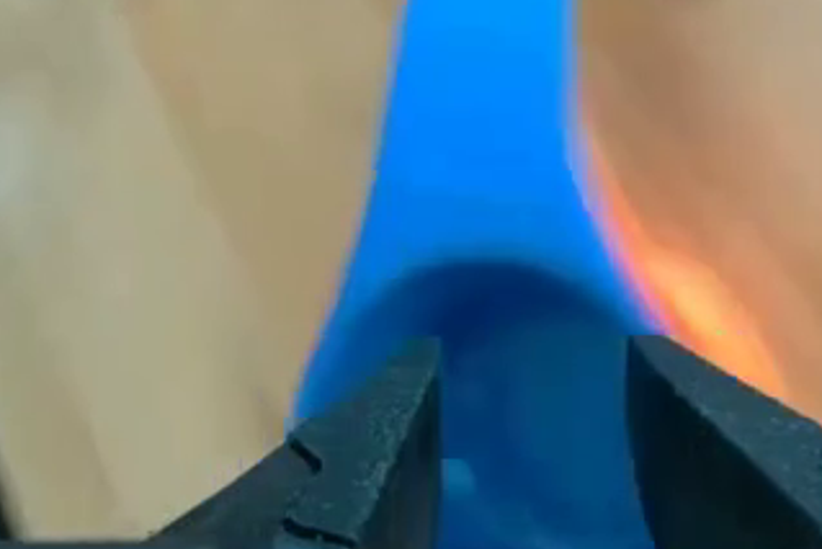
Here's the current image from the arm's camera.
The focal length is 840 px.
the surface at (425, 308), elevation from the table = 0.049 m
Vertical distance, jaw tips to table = 0.076 m
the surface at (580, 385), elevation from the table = 0.033 m
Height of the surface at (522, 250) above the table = 0.045 m
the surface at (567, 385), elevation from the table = 0.034 m
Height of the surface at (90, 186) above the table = 0.000 m
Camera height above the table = 0.177 m
